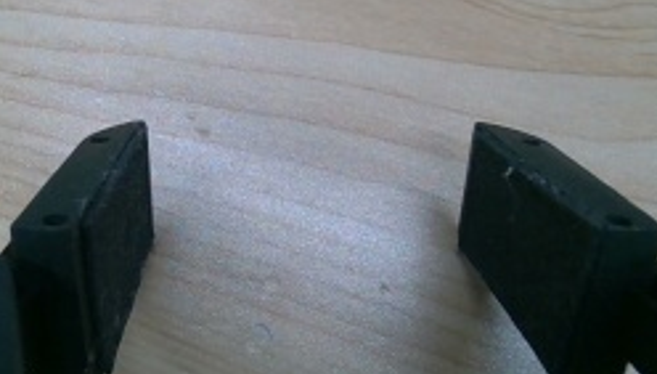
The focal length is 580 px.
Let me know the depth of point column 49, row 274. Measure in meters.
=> 0.064 meters
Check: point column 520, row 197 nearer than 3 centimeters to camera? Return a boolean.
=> false
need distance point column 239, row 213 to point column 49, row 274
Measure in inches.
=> 2.0 inches
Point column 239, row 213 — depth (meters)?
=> 0.112 meters
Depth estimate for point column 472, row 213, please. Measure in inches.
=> 3.8 inches
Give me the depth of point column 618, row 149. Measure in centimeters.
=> 12.6 centimeters
